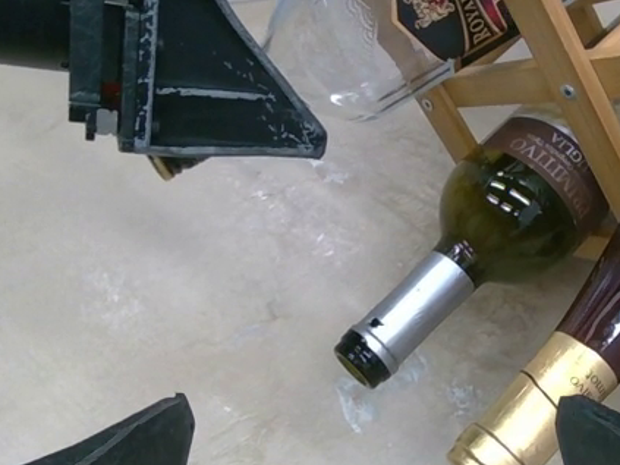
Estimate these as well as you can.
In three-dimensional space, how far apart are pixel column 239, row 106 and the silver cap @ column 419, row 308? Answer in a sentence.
The distance is about 12.0 centimetres.

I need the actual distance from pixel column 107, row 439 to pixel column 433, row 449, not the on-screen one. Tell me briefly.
Close to 27.3 centimetres.

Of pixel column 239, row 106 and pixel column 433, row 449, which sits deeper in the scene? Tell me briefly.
Farther: pixel column 433, row 449

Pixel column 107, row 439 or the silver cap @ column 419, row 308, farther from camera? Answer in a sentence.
The farther one is the silver cap @ column 419, row 308.

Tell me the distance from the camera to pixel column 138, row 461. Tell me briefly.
11.4 centimetres, roughly.

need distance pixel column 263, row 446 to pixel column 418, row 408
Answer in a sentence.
They're about 9.1 centimetres apart.

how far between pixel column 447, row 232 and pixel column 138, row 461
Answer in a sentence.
The distance is about 22.6 centimetres.

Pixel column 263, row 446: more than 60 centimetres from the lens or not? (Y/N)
N.

